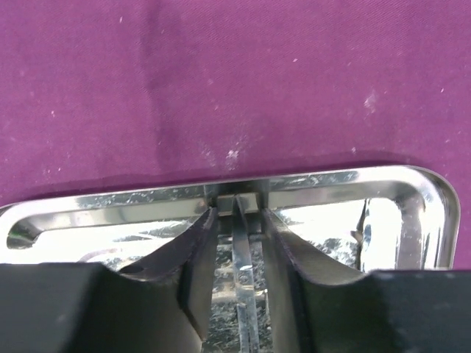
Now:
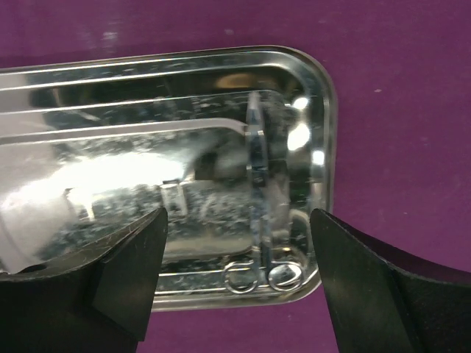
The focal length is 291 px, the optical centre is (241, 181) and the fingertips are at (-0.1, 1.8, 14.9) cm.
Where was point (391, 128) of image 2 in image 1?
out of view
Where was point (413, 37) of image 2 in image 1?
out of view
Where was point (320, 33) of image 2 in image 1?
[444, 151]
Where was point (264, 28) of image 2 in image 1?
[390, 148]
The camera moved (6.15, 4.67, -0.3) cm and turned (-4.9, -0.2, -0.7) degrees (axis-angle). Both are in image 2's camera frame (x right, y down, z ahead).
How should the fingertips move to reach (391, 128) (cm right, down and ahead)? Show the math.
Match in image 1: out of view, so can't triangulate
Depth by eye ≈ 16.0 cm
Right of the camera = (x - centre x) × depth / focal length = (391 - 241) × 16.0 / 291 = 8.2 cm
Down from the camera = (y - centre y) × depth / focal length = (128 - 181) × 16.0 / 291 = -2.9 cm
Offset = (right, down, depth) - fingertips = (8.2, -2.9, 16.0) - (-0.1, 1.8, 14.9) = (8.3, -4.7, 1.1) cm
Is that point where the fingertips would close? no
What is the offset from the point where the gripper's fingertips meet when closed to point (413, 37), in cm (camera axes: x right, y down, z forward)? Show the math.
Match in image 1: out of view, so can't triangulate
Depth by eye ≈ 14.1 cm
Right of the camera ≈ 8.5 cm
Down from the camera ≈ -7.1 cm
Offset = (right, down, depth) - fingertips = (8.5, -7.1, 14.1) - (-0.1, 1.8, 14.9) = (8.6, -8.9, -0.8) cm
Is that point where the fingertips would close? no
